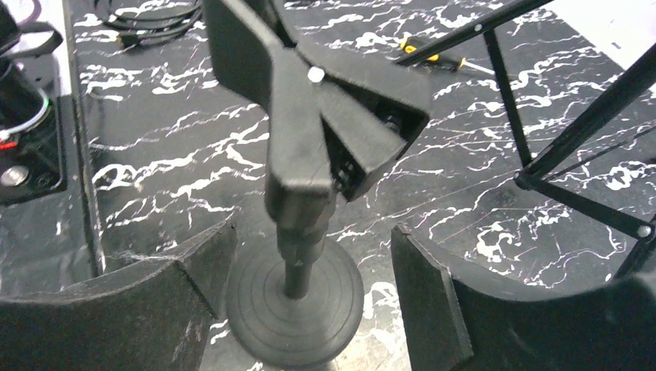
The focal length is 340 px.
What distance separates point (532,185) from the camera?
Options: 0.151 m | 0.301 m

0.301 m

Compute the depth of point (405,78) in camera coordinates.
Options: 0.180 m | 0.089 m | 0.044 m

0.089 m

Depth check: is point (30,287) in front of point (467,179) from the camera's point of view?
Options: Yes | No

Yes

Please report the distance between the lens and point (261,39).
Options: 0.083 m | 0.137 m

0.083 m

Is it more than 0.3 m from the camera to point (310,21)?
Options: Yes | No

Yes

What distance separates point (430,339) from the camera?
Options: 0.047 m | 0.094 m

0.094 m

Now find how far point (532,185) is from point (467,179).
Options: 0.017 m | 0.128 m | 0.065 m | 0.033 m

0.065 m

